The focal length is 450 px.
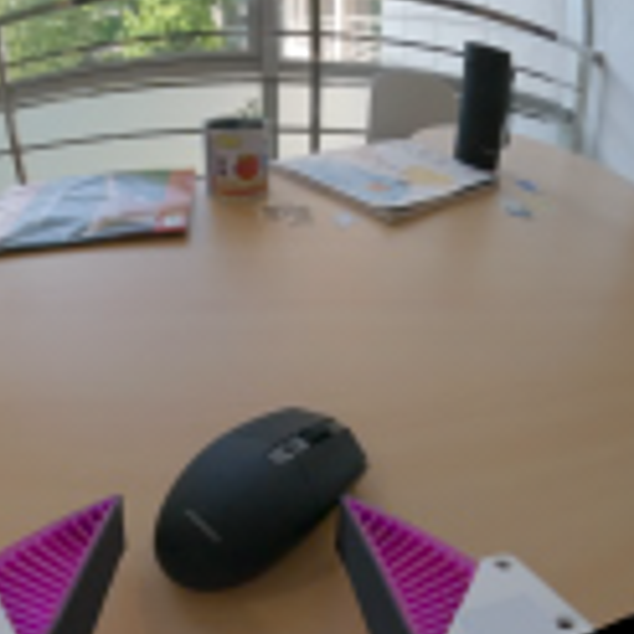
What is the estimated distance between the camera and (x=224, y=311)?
326mm

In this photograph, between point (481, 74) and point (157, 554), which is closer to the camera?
point (157, 554)

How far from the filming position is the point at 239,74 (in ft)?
5.268

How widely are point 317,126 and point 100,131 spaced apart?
0.896 meters

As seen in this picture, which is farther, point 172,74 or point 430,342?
point 172,74

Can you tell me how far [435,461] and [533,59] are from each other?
216.8 centimetres

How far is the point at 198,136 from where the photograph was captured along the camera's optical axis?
1.715m

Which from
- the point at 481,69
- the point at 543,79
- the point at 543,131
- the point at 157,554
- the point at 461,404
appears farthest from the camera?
the point at 543,131

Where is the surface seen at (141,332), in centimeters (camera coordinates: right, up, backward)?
(-12.2, -1.0, -29.9)

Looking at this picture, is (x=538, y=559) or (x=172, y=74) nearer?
(x=538, y=559)

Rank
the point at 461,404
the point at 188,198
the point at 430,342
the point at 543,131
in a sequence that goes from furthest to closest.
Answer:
the point at 543,131
the point at 188,198
the point at 430,342
the point at 461,404

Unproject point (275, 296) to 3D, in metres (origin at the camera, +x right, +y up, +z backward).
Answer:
(-0.031, 0.016, -0.346)

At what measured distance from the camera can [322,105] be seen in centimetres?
166.0

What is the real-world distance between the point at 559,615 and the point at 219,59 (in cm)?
192.1

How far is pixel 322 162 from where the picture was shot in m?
0.586

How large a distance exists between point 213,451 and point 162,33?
1.825 meters

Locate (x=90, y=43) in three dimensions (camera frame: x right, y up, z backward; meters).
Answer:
(-0.848, 1.138, -1.410)

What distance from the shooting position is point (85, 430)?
226mm

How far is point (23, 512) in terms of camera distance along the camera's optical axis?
0.178 meters

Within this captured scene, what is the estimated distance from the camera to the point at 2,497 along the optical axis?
0.181 metres

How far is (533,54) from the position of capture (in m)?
1.650

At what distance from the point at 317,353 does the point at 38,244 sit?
0.994 feet

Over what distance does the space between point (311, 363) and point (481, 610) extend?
216 mm
